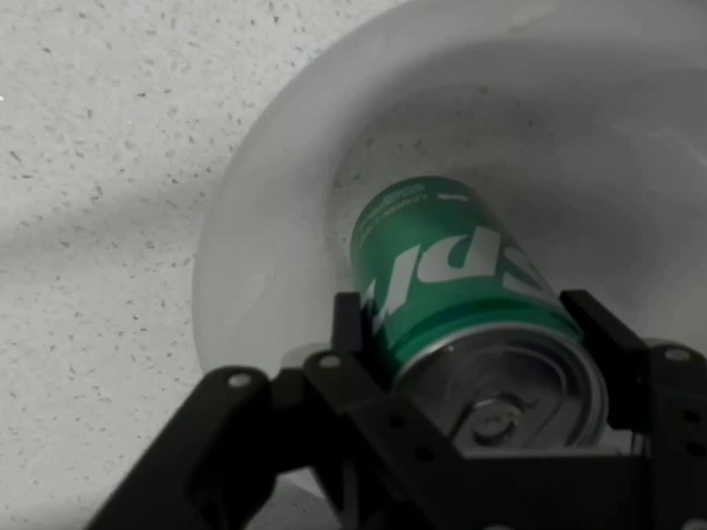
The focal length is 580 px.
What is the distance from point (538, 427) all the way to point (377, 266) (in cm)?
6.1

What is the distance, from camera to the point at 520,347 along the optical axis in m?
0.132

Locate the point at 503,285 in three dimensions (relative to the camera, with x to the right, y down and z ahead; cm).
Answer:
(3.7, 0.5, 14.1)

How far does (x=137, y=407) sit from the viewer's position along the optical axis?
299mm

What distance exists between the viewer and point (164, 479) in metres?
0.089

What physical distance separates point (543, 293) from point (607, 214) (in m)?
0.141

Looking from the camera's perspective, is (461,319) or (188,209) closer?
(461,319)

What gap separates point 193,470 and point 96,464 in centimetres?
26.4

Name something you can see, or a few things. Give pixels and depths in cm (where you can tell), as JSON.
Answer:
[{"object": "bowl", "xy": [265, 222]}, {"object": "can", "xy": [474, 307], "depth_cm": 13.4}]

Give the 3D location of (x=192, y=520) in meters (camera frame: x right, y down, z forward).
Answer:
(-0.022, 0.036, 0.081)

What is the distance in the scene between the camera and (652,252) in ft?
0.854

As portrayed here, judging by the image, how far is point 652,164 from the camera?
0.233 m

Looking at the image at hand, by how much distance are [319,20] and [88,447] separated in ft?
0.811

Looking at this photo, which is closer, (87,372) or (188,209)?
(188,209)

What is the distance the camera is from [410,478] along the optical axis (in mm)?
80

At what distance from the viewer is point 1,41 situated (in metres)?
0.206

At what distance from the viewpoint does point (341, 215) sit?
0.831 feet

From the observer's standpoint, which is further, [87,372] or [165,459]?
[87,372]
